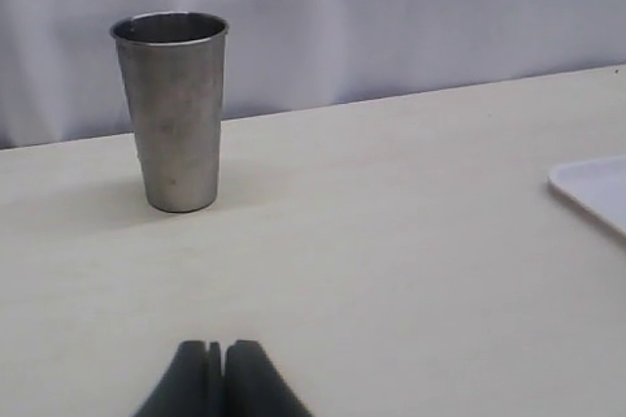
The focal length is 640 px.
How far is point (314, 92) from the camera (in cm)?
72.3
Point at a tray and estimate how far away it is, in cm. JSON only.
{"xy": [611, 194], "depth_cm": 52.4}
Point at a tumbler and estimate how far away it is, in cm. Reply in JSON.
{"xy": [173, 109], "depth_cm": 46.9}
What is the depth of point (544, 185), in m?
0.541
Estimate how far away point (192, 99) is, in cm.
46.8
